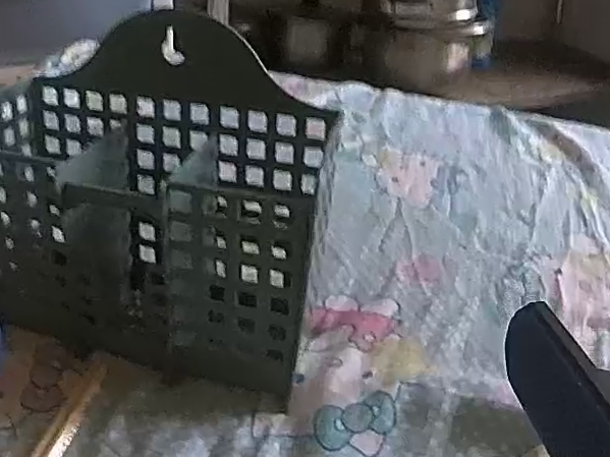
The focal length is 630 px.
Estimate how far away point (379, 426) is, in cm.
25.2
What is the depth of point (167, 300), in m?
0.266
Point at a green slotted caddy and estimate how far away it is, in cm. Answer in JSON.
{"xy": [148, 211], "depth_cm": 25.0}
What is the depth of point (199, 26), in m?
0.296
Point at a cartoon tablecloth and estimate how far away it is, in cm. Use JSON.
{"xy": [545, 241], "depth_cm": 40.1}
